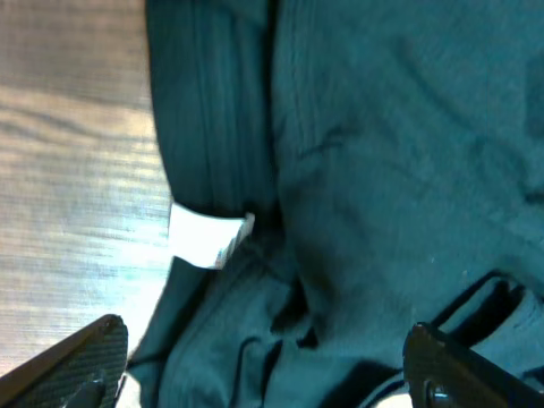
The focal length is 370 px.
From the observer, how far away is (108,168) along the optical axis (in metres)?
0.140

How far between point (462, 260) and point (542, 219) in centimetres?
3.7

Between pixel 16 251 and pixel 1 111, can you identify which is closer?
pixel 1 111

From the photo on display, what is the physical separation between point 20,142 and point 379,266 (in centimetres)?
14.7

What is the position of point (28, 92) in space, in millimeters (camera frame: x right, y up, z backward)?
(-83, 38, -124)

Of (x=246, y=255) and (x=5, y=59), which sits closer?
(x=5, y=59)

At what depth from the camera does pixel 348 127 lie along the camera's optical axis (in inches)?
5.54

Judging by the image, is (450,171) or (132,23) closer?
(132,23)

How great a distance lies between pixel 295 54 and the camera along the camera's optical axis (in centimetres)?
12.9

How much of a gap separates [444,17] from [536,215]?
0.092m

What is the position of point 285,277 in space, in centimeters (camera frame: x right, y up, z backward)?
(0.6, -3.2, -16.3)

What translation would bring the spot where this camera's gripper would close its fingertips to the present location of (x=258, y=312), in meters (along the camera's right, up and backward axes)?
(-0.004, -0.015, -0.072)

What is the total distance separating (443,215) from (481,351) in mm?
70

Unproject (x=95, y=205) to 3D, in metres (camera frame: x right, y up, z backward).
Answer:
(-0.071, -0.001, -0.147)

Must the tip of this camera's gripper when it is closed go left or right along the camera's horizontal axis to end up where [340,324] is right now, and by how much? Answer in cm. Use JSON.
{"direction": "right", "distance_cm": 3.1}

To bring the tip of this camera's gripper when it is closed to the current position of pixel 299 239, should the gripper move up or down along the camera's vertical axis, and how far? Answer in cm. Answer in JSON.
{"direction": "up", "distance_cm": 1.9}

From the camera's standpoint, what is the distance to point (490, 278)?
0.551 ft

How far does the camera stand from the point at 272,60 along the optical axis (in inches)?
5.07

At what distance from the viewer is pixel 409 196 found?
0.150m

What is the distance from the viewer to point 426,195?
0.151 meters

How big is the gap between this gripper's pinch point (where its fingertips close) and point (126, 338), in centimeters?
3.7

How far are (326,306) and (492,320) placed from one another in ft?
0.268

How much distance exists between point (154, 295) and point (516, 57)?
0.590ft

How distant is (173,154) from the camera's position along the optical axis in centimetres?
14.0

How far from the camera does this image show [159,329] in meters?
0.177
